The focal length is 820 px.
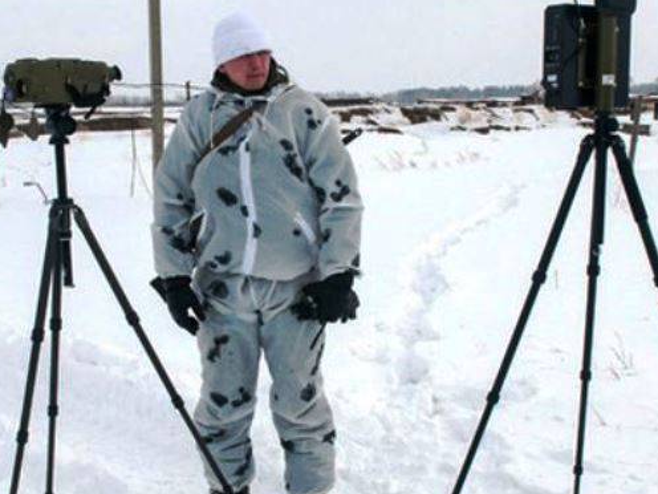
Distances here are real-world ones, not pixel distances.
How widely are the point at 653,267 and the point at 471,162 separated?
50.0 ft

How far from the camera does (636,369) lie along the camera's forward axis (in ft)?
14.7

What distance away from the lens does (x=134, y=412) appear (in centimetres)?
397

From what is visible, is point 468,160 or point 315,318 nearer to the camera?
point 315,318

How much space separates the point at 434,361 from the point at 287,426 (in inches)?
73.0

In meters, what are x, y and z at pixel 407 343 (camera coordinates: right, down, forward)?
(0.49, 0.60, 5.09)

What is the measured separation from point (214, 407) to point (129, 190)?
9.30m

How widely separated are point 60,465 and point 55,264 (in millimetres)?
1218

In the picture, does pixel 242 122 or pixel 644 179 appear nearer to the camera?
pixel 242 122

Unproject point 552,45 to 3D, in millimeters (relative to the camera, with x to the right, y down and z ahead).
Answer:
(643, -578, 2384)

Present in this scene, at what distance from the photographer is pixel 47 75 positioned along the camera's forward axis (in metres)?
2.56

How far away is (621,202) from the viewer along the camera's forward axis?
10.6 meters

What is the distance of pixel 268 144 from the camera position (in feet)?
8.97

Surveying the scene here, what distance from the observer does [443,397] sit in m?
4.19

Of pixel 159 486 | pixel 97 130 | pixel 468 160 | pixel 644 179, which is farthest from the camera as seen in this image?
pixel 97 130

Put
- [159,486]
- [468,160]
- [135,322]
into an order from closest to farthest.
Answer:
[135,322] → [159,486] → [468,160]

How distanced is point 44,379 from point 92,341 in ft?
1.27

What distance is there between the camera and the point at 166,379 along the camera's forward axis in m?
2.78

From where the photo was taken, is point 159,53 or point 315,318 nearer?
point 315,318

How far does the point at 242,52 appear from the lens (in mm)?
2678

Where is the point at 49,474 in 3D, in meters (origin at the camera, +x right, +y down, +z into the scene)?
(-0.99, 0.81, 2.89)

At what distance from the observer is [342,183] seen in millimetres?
2764

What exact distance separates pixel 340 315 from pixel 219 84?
89cm
